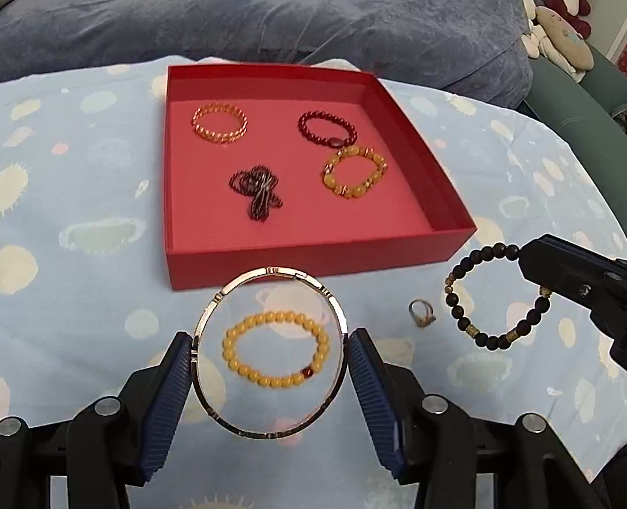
whether pixel <279, 329> is farther from the viewer than pixel <52, 68>
Answer: no
whether pixel <513, 84> is farther from the viewer than pixel <298, 197>
Answer: yes
whether pixel <270, 407> is farther from the viewer than pixel <367, 106>
Answer: no
